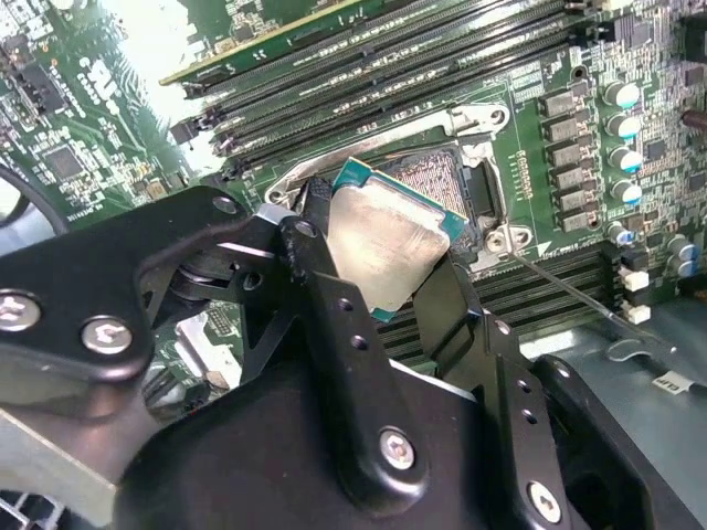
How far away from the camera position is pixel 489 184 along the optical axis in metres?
0.181

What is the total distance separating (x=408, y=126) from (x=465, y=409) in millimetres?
116

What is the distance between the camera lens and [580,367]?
8.34 inches

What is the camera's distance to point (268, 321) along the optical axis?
0.355 ft

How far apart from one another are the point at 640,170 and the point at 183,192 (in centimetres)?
17.9

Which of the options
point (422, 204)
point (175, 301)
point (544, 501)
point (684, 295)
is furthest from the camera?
point (684, 295)

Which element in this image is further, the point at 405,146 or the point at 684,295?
the point at 684,295

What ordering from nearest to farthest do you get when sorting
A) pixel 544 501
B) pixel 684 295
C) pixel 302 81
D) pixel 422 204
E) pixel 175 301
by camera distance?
1. pixel 544 501
2. pixel 175 301
3. pixel 422 204
4. pixel 302 81
5. pixel 684 295

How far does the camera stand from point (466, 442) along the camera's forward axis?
7.9 centimetres

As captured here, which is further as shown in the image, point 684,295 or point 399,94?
point 684,295

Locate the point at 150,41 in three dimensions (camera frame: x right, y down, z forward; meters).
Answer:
(-0.071, -0.079, 0.154)

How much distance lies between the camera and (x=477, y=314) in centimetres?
12.4

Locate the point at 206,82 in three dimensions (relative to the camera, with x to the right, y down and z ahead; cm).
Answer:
(-4.9, -6.2, 14.8)

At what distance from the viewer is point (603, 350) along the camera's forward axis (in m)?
0.214

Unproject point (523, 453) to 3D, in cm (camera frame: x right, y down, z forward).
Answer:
(2.9, 3.2, 7.4)

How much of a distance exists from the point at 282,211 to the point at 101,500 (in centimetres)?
8.5

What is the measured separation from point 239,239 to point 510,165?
0.403ft

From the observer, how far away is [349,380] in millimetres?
68

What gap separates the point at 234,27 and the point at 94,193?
91mm

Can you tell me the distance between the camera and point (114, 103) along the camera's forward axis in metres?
0.165

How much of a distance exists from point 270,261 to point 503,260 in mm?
127

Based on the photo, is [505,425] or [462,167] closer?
[505,425]

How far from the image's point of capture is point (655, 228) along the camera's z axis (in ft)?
0.638
